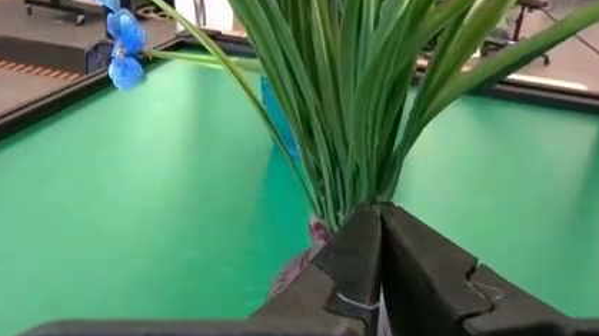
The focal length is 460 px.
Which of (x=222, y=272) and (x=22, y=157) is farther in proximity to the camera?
(x=22, y=157)

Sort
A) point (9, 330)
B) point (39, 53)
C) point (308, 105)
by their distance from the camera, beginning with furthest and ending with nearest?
1. point (39, 53)
2. point (9, 330)
3. point (308, 105)

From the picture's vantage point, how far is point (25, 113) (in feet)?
1.658

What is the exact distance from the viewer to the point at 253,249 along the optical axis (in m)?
0.358

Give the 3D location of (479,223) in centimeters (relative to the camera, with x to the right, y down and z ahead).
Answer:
(16.2, 5.0, 40.4)

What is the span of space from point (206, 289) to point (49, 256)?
0.116 meters

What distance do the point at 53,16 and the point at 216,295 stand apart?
457.2cm

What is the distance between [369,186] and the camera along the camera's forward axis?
136 millimetres

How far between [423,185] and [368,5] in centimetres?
37.1

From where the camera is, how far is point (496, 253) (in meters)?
0.370

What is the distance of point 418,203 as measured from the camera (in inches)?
16.84

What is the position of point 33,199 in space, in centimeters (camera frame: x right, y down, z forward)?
(-21.7, 2.5, 39.9)

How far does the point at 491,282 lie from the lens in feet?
0.217

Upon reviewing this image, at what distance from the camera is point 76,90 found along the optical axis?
576mm

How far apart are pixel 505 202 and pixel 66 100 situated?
49.8cm

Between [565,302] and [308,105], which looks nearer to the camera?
[308,105]

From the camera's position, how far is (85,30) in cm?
388.9

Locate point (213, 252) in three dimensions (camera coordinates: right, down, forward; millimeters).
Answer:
(-63, 62, 355)

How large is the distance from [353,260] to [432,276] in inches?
0.51

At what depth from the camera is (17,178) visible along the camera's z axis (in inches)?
16.74

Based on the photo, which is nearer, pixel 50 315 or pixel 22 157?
pixel 50 315

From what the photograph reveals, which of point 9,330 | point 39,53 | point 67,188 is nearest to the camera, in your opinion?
point 9,330

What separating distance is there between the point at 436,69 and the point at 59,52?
12.367 ft
